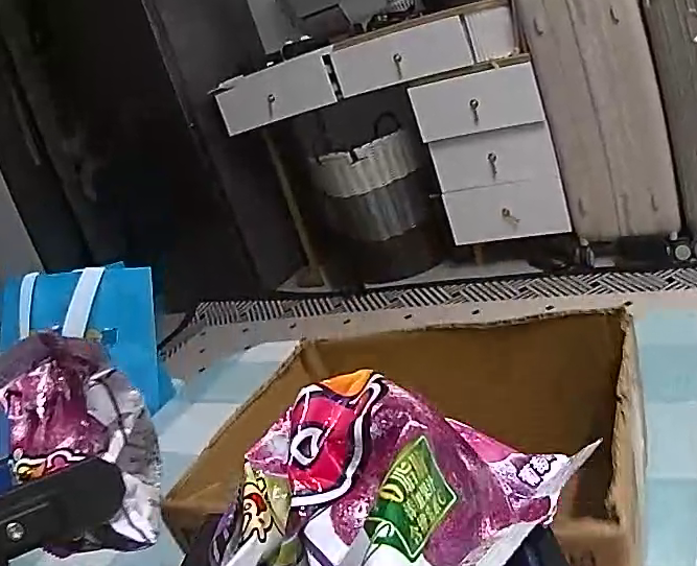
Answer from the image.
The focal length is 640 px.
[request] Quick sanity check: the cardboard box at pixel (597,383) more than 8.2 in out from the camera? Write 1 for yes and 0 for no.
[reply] 1
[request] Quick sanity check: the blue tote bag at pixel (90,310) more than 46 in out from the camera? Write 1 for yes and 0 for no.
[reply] 0
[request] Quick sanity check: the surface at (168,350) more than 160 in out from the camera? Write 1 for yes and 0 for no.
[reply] 0
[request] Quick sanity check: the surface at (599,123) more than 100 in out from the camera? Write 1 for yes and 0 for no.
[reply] 0
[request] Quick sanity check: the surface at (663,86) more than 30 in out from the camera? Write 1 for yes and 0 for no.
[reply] 1
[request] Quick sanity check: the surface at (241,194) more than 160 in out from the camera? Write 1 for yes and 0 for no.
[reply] 0
